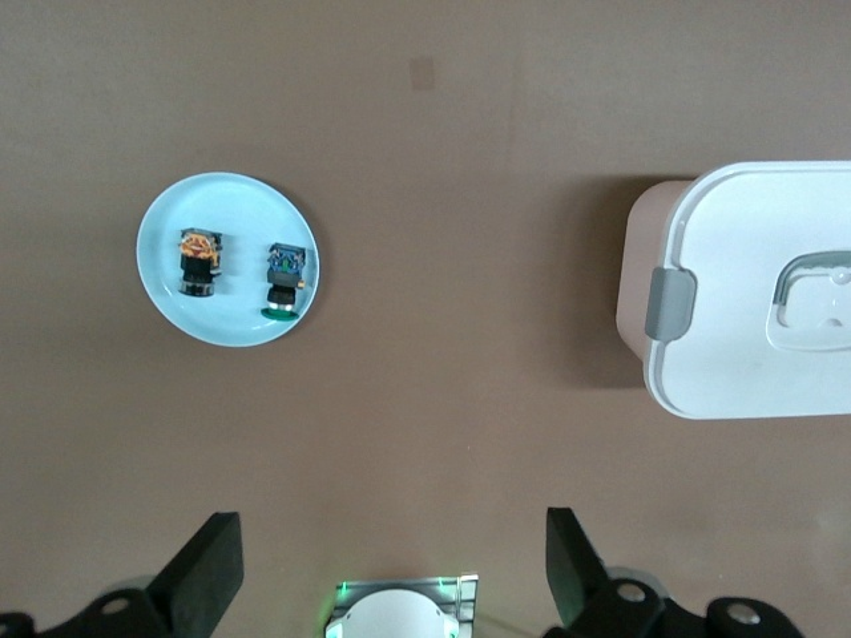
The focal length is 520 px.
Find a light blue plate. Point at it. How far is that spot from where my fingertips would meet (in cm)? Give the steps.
Where the fingertips would meet: at (397, 519), depth ≈ 16.4 cm
Light blue plate: at (232, 205), depth ≈ 53.1 cm
Forward = object depth - fingertip depth = 53.1 - 16.4 = 36.7 cm
Right of the fingertips ≈ -19.4 cm
Down from the fingertips ≈ -18.6 cm
Total distance = √(forward² + right² + down²) = √(36.7² + (-19.4)² + (-18.6)²) = 45.5 cm
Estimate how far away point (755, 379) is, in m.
0.461
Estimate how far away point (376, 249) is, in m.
0.560
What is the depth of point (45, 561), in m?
0.653
